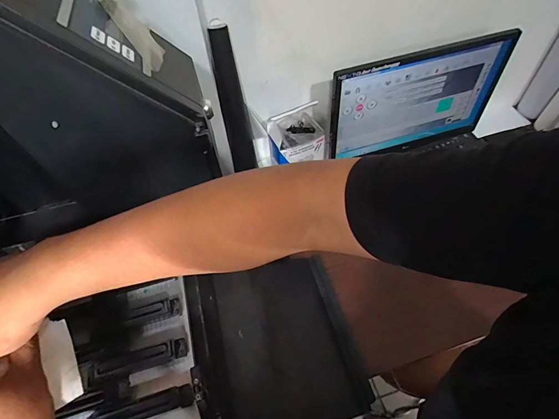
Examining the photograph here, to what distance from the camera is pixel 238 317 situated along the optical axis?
56.7 cm

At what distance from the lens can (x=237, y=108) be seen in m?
0.719

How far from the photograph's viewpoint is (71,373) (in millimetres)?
327

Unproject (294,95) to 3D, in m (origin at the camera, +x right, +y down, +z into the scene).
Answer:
(0.038, -0.282, 0.795)

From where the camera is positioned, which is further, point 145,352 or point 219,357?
point 219,357

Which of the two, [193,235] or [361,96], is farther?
[361,96]

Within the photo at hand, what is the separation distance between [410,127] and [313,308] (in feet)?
1.689

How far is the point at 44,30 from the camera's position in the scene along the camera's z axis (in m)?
0.279

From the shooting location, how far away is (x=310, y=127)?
79.9cm

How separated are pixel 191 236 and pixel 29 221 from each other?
50.5cm

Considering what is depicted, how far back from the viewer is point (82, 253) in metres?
0.244

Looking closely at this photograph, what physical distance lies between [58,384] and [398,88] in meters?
0.767

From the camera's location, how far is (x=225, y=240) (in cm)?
26.1

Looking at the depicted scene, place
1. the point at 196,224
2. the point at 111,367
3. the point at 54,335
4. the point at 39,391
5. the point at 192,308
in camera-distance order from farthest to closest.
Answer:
the point at 192,308
the point at 111,367
the point at 54,335
the point at 39,391
the point at 196,224

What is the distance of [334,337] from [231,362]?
10.06 inches

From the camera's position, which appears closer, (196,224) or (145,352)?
(196,224)

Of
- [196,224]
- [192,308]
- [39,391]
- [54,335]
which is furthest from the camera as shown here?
[192,308]

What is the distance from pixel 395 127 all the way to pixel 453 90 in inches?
6.11

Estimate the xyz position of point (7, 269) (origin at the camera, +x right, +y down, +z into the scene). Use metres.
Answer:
(-0.209, 0.046, 0.247)

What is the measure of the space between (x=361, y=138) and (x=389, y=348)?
1.648 feet

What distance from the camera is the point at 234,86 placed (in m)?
0.681

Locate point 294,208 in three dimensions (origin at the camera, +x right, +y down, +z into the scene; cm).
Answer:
(1.2, -0.1, 27.1)

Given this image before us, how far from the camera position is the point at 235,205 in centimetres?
26.1
